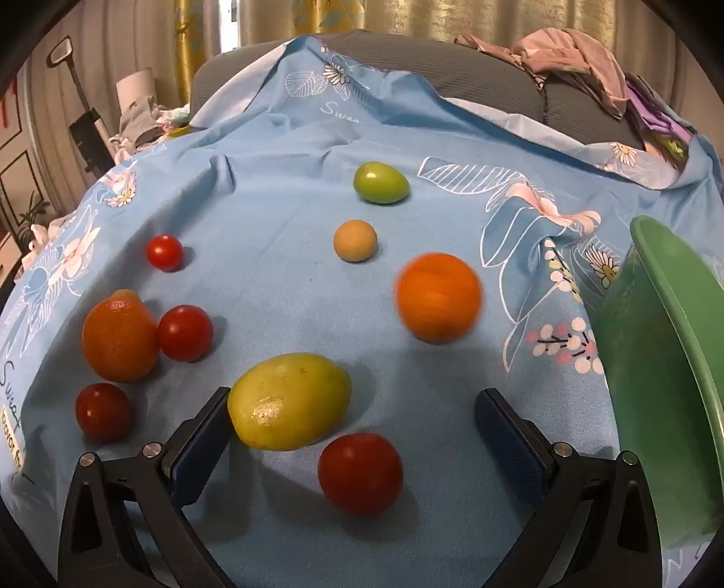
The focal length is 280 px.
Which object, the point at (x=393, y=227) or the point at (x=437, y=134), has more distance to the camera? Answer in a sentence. Between the point at (x=393, y=227) and the point at (x=437, y=134), the object deeper in the scene is the point at (x=437, y=134).
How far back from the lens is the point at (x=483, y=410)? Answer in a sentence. In this image, the depth of the point at (x=483, y=410) is roughly 0.098m.
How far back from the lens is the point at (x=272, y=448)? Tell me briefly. The depth at the point at (x=272, y=448) is 0.082m.
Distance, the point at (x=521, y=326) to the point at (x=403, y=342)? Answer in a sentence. The actual distance between the point at (x=521, y=326) and the point at (x=403, y=342) is close to 0.066m.
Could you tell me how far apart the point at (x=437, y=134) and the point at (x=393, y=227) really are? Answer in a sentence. The segment joining the point at (x=437, y=134) and the point at (x=393, y=227) has a length of 0.307m.
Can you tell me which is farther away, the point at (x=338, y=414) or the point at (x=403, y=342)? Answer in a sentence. For the point at (x=338, y=414) versus the point at (x=403, y=342), the deeper object is the point at (x=403, y=342).
